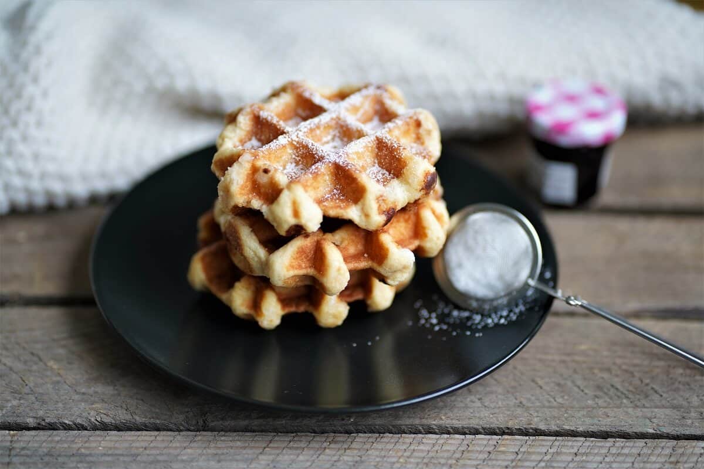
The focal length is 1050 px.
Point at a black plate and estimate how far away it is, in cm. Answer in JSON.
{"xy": [295, 345], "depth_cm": 43.0}
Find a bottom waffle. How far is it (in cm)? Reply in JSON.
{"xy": [278, 298], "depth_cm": 43.5}
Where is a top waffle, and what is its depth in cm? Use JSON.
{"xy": [327, 156], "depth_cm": 42.1}
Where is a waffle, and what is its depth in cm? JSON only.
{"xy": [335, 247], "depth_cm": 41.3}
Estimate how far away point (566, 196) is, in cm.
53.5
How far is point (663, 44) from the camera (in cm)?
57.7
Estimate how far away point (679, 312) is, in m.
0.47
